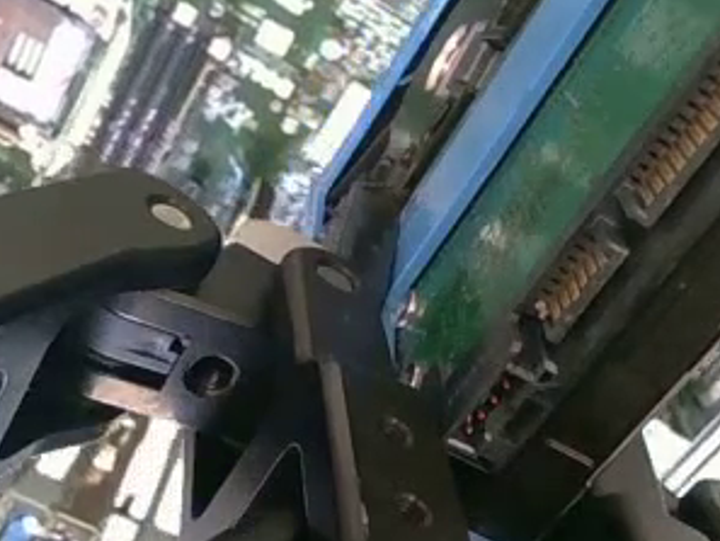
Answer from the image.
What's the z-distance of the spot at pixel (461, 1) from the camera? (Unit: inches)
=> 6.6 inches
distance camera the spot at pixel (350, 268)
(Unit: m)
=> 0.125 metres
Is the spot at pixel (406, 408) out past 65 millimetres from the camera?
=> yes
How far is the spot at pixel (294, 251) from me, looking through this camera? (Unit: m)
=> 0.122 metres
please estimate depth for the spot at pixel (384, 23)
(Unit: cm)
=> 44.6 centimetres
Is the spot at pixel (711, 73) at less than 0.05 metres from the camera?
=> no
